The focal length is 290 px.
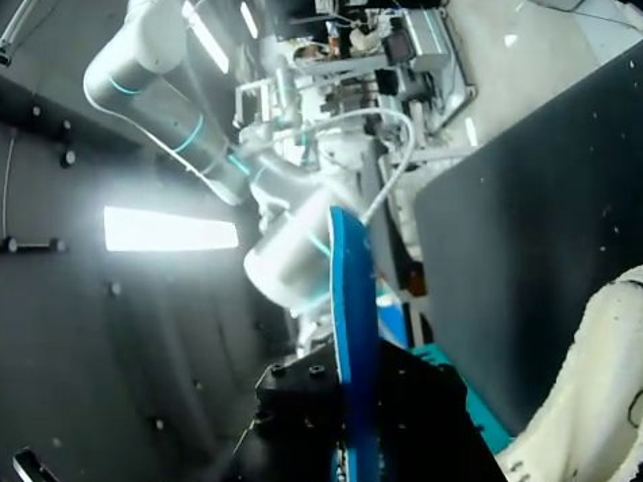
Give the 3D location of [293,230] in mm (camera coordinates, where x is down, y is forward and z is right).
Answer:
(-13, 346, -34)

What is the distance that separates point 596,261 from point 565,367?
80 millimetres

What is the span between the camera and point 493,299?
0.30 meters

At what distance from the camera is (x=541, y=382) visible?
0.19 metres

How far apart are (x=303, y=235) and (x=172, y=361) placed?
11.008 feet

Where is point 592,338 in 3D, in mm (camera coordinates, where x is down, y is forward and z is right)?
(50, 87, 131)

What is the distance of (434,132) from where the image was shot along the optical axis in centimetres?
214.1

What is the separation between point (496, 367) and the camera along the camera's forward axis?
0.984 feet

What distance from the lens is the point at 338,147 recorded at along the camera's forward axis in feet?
14.61

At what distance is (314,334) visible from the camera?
297mm

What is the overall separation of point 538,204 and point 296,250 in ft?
0.86

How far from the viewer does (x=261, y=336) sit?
5.17 m

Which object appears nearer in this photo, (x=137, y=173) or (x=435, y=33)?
(x=435, y=33)

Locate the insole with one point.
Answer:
(347, 340)

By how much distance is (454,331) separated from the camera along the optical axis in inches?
18.63

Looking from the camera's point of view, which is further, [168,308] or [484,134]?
[168,308]

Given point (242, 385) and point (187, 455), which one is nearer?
point (187, 455)

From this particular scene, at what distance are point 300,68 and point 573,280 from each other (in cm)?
206.0
